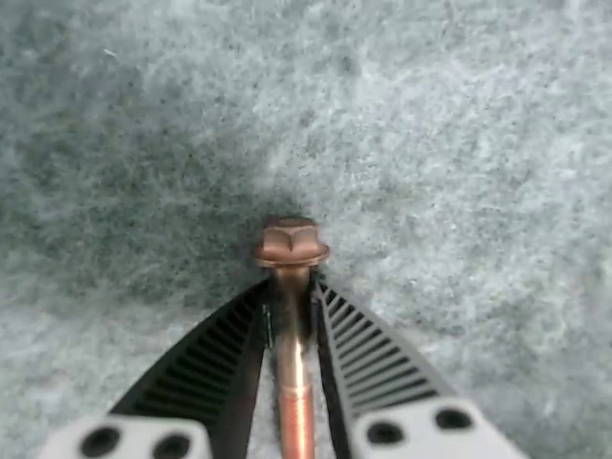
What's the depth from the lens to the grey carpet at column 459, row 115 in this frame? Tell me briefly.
120 mm.
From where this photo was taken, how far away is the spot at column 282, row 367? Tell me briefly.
Estimated at 118 mm.
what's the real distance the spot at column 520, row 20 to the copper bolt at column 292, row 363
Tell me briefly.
Around 112 mm, point to point.
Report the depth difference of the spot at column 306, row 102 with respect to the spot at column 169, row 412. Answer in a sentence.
It's 36 mm deeper.
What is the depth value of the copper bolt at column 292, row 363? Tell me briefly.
116 mm or so.
